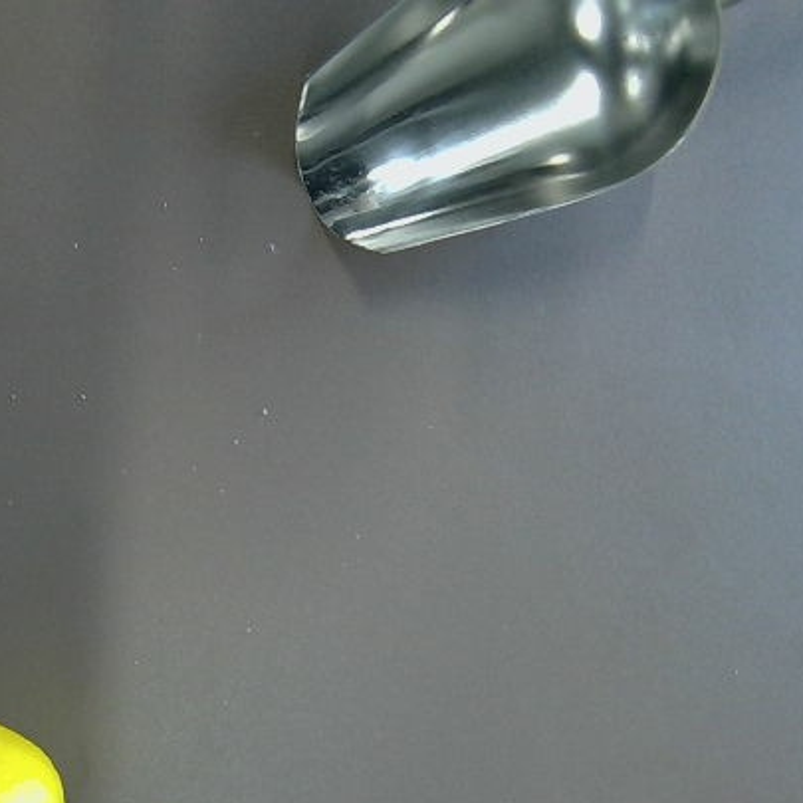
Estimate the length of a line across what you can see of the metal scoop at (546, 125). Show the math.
Physical span ≈ 13.8 cm
Edges: (298, 125), (688, 125)
Span in pixels = 688 − 298 = 390 px
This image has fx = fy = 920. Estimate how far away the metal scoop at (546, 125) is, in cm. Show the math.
Distance = focal length × physical span ÷ span in pixels = 920 × 13.8 ÷ 390 = 32.6 cm
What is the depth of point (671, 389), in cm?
36.0
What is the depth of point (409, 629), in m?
0.365
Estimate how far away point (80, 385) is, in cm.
35.4
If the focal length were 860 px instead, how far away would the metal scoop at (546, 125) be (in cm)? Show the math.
Distance = focal length × physical span ÷ span in pixels = 860 × 13.8 ÷ 390 = 30.4 cm
